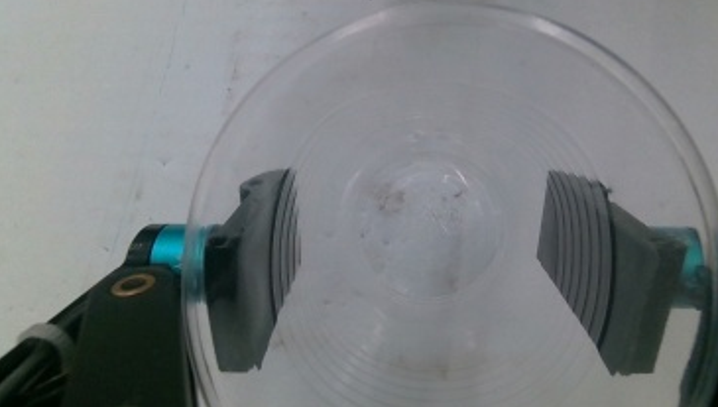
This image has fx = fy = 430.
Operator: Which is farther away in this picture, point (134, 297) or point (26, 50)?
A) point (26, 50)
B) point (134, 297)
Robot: A
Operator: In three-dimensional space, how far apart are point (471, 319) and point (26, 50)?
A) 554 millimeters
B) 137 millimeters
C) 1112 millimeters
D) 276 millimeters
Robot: D
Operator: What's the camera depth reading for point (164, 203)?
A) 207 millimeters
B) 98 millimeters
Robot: A
